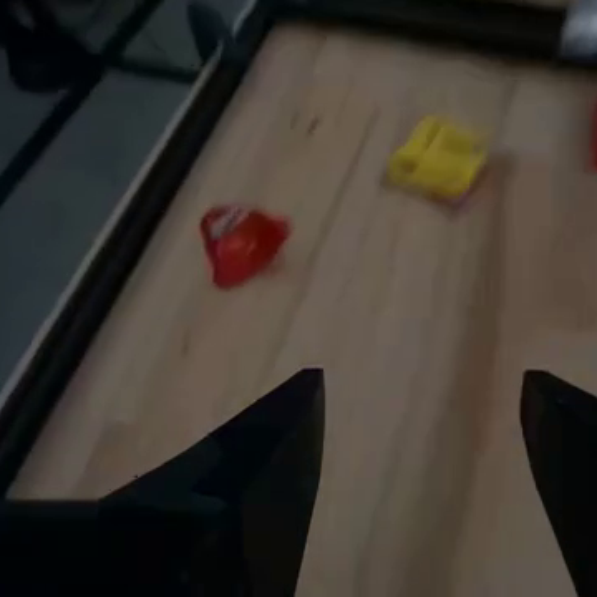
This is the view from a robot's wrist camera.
- Is the red packet @ (241, 241) more than 10 centimeters wide from edge to edge? Answer yes or no.
= No
- From this view, does the yellow packet @ (438, 158) appear narrower than 9 centimeters? Answer yes or no.
= Yes
- If the robot picked up the yellow packet @ (438, 158), which horizontal direction would it need to carry it to reach the red packet @ (241, 241)?
= left
